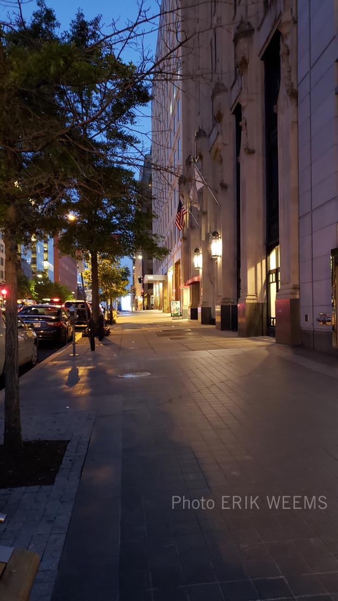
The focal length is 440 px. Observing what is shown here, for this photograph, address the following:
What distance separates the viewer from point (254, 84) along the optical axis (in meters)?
17.6

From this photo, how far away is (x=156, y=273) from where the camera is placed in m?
76.4

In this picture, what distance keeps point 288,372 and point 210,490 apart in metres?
5.75

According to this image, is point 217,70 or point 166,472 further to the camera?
point 217,70

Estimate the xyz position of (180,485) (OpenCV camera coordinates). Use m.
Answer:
(0.10, 1.65, 3.89)

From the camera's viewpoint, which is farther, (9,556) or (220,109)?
(220,109)

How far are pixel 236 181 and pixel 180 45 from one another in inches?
721

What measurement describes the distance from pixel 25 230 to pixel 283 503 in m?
4.42

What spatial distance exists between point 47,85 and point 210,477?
14.6 ft

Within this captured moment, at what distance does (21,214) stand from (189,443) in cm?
315

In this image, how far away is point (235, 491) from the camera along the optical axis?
375 centimetres

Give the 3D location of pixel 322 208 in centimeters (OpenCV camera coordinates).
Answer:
(418, -252, 1186)

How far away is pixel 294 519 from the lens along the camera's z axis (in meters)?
3.31

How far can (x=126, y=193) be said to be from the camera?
5246 millimetres

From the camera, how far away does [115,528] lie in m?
3.20

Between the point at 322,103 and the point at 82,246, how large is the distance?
35.7ft

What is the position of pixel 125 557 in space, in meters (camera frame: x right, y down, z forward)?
(-0.28, 1.69, 2.86)

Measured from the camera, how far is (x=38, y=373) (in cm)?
1024

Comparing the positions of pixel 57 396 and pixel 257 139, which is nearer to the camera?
pixel 57 396

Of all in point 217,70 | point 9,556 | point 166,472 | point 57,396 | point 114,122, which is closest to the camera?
point 9,556

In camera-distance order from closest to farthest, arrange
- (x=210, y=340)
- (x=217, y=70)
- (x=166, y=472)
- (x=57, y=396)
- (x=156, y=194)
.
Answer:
1. (x=166, y=472)
2. (x=156, y=194)
3. (x=57, y=396)
4. (x=210, y=340)
5. (x=217, y=70)

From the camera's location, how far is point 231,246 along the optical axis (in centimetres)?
2161

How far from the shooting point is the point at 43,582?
2609 millimetres
